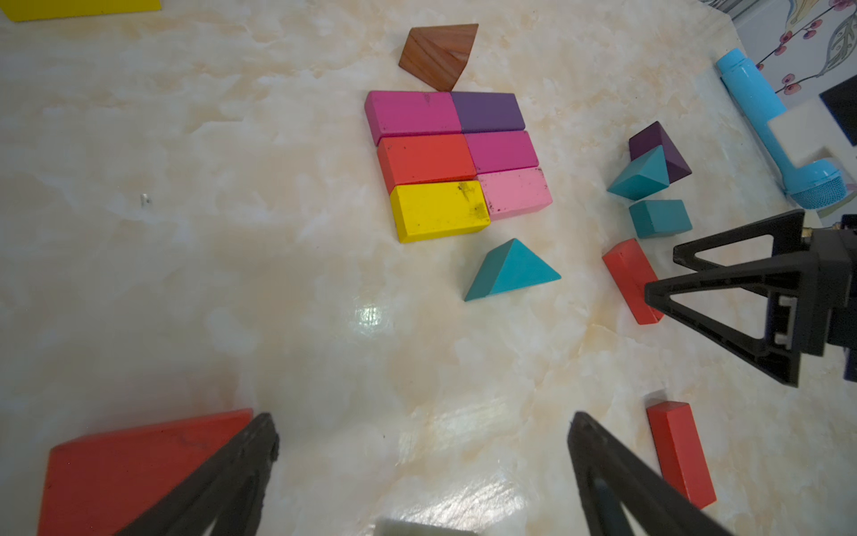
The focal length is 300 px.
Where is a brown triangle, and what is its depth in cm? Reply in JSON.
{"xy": [435, 52], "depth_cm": 20.1}
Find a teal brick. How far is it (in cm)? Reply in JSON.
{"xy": [659, 216], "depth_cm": 26.9}
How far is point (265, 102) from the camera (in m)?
0.17
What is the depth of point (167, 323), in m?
0.13
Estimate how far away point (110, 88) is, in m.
0.15
